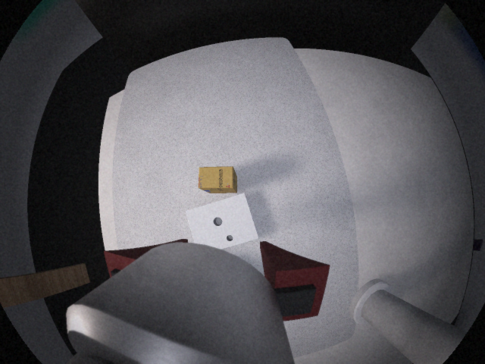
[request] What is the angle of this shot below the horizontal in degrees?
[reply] 80
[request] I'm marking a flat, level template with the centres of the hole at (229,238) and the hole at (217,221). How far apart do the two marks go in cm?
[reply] 2.7
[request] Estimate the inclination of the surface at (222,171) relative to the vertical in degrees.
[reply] 90
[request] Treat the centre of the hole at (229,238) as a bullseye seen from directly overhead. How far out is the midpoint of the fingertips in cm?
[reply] 0.2
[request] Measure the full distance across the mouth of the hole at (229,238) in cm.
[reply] 0.8
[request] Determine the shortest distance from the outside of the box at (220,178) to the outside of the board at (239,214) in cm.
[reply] 0.4
